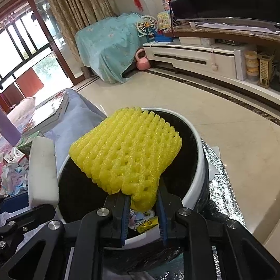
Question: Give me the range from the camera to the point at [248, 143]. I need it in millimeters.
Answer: Around 662 mm.

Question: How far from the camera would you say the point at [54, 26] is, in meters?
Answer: Roughly 1.850 m.

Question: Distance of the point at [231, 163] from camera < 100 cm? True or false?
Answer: True.

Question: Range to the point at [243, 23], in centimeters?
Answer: It's roughly 69.5 cm from the lens.

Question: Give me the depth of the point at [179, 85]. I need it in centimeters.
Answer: Somewhere near 125.7 cm.

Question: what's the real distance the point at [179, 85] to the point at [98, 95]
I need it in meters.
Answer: 0.925 m or so.

